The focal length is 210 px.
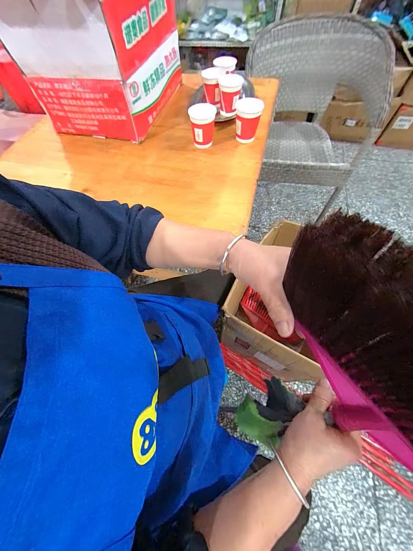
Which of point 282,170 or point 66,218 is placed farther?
point 282,170

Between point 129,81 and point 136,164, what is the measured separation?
18.1 cm

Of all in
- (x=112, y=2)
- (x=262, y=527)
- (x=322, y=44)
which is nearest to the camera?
(x=262, y=527)

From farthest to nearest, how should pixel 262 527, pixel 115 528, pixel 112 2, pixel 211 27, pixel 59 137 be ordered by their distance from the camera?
1. pixel 211 27
2. pixel 59 137
3. pixel 112 2
4. pixel 262 527
5. pixel 115 528

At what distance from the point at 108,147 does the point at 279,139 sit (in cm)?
81.9

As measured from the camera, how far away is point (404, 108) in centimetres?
118.9

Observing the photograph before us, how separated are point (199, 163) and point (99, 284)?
47.7cm

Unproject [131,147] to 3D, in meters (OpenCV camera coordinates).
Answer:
(-0.221, -0.377, 0.596)

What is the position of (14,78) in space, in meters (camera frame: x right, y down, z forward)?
(-0.976, -1.001, 1.002)

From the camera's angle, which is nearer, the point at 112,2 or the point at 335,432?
the point at 335,432

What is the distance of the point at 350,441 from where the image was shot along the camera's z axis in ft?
0.786

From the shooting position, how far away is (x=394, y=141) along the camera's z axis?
1.342 meters

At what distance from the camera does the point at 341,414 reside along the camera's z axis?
243mm

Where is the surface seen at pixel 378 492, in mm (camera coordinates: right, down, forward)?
(572, 722, 731)

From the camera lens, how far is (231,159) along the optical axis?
1.820ft

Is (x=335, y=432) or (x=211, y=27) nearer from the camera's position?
(x=335, y=432)

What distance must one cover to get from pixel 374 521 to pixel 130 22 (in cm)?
152.3

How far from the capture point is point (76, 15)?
400mm

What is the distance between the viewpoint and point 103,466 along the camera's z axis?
0.156m

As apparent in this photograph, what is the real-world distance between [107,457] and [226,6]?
7.036 ft

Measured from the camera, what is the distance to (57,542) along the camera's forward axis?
0.412 feet

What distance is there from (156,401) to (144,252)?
0.635 ft

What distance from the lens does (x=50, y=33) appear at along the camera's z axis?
42.5 centimetres
